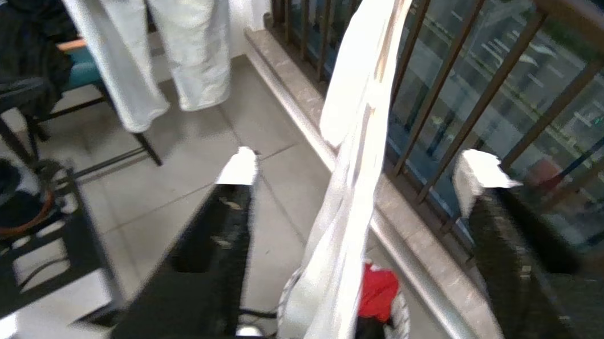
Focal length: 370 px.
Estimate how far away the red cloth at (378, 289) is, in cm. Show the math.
Actual span: about 13.4 cm
Edge pixels: (375, 317), (382, 269)
Span in the image = sqrt((382 - 375)^2 + (317 - 269)^2) = 49 px
Depth = focal length * actual span / span in the image = 370 * 13.4 / 49 = 101.2 cm
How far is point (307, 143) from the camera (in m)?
1.627
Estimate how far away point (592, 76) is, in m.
0.608
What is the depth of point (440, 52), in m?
0.894
